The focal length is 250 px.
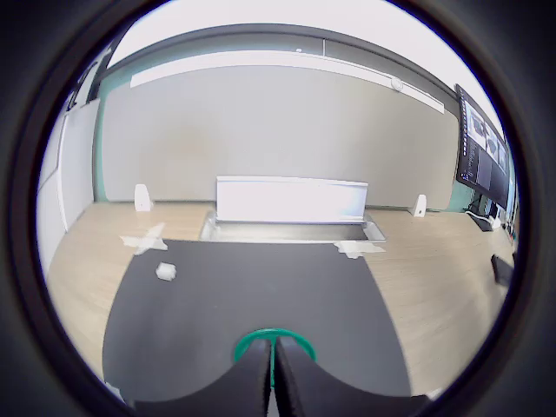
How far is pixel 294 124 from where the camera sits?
43.9cm

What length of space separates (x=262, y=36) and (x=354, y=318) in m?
0.518

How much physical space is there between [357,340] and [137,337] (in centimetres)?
27.0

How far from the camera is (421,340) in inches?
8.63

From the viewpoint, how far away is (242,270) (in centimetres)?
34.7

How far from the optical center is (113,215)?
445 millimetres

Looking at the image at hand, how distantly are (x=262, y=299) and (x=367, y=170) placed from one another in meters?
0.351

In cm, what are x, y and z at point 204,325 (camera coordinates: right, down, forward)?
(-9.0, 13.0, 24.9)

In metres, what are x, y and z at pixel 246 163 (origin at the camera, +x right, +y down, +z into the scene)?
(-0.066, -0.100, 0.470)

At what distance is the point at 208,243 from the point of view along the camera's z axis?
397mm

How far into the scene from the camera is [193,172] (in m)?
0.470

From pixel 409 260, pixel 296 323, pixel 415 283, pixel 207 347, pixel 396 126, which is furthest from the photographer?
pixel 396 126

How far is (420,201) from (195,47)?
0.659 m

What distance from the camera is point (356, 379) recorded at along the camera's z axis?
0.185 m

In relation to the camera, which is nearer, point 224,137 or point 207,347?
point 207,347

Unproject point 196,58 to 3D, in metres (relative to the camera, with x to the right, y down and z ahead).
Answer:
(-0.167, -0.314, 0.345)

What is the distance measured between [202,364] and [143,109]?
18.83 inches

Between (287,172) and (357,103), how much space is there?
0.683 feet

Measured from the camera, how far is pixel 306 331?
10.06 inches

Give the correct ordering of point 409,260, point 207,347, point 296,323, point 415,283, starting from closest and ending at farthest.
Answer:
point 207,347
point 296,323
point 415,283
point 409,260

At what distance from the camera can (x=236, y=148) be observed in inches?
17.90

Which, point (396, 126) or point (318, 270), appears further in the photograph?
point (396, 126)
